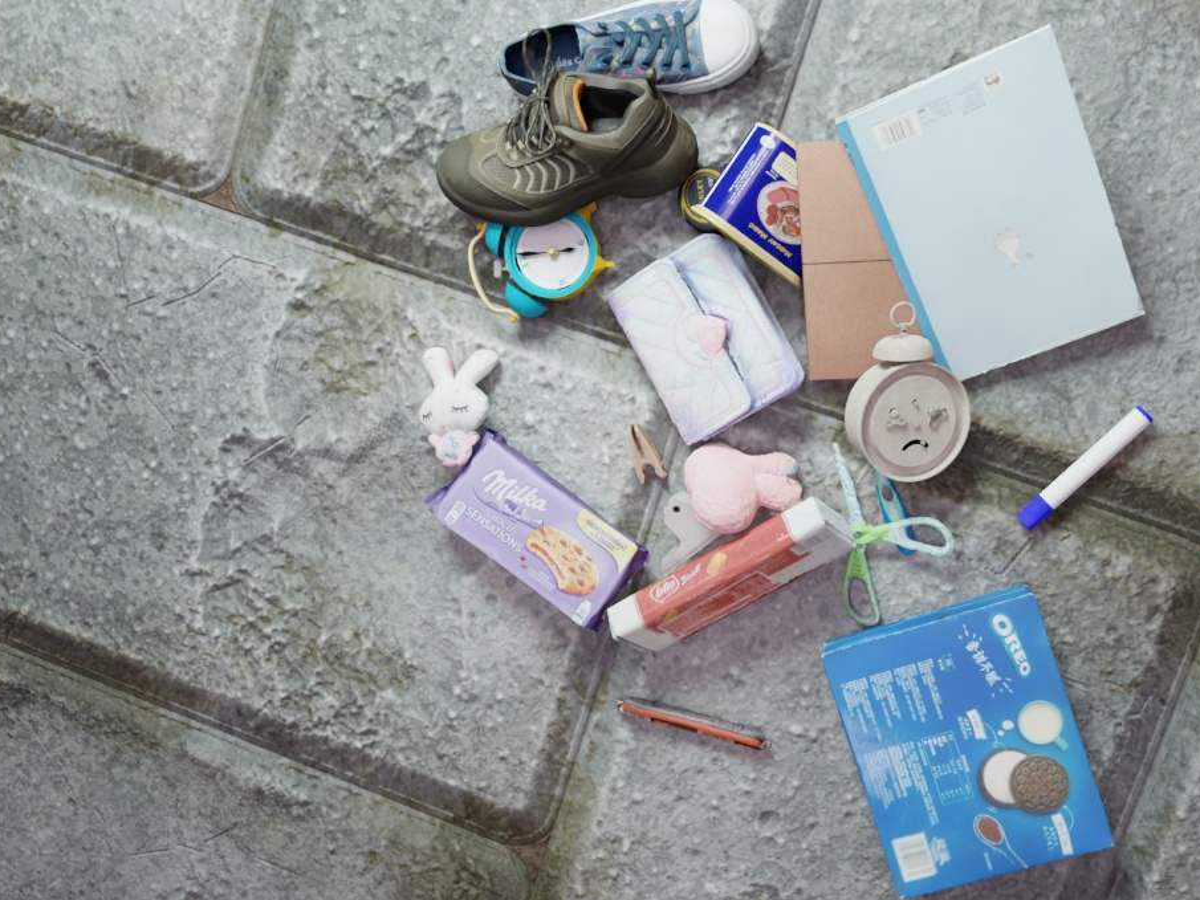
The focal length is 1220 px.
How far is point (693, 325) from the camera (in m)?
1.050
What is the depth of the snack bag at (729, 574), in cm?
108.6
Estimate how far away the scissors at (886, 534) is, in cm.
109.6
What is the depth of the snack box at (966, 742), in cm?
108.4
